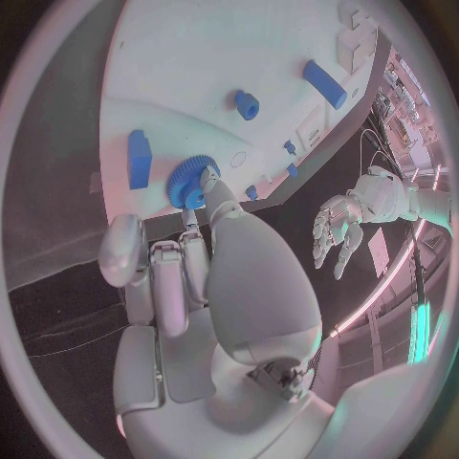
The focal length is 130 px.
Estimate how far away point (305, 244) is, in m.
0.897
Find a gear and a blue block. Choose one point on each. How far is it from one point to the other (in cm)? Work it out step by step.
Gear: pixel (189, 181), depth ≈ 11.9 cm
Blue block: pixel (140, 159), depth ≈ 5.7 cm
Gap across the image ≈ 1.3 cm
Depth gap = 11.9 - 5.7 = 6.2 cm
Total distance = √(gap across the image² + depth gap²) = √(1.3² + 6.2²) = 6.3 cm
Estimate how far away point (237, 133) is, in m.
0.104
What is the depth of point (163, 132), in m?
0.077
